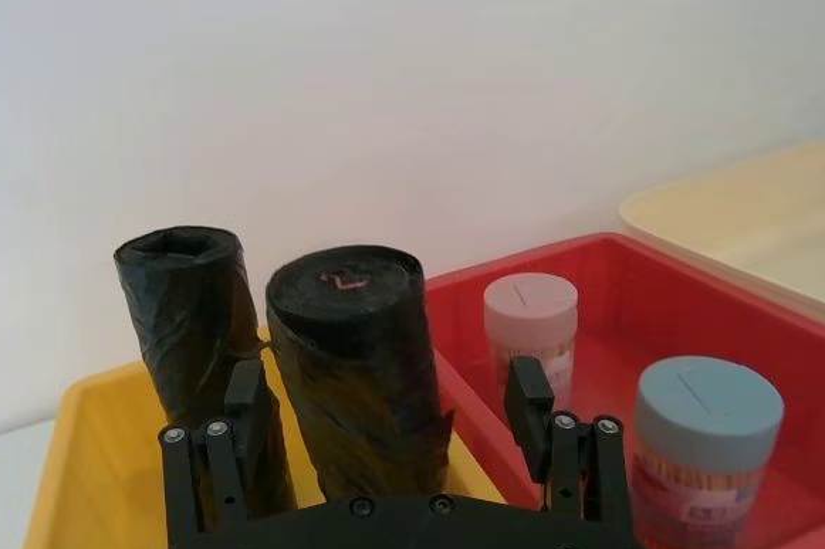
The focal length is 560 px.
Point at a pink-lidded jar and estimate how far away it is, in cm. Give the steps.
Position in the image: (531, 307)
Endpoints: (490, 340), (574, 340)
Apparent span = 574 - 490 = 84 px
True span ≈ 4.8 cm
Distance = focal length * true span / apparent span = 560 * 4.8 / 84 = 32.0 cm
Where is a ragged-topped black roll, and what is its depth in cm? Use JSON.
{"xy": [348, 324], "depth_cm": 15.7}
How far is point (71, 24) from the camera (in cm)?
30.5
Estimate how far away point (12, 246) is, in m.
0.35
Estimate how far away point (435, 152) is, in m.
0.43
